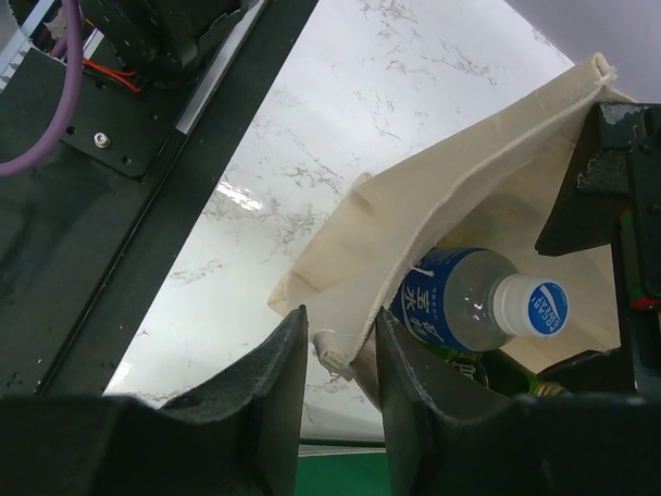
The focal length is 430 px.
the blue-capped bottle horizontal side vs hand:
Right
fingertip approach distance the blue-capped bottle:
5 centimetres
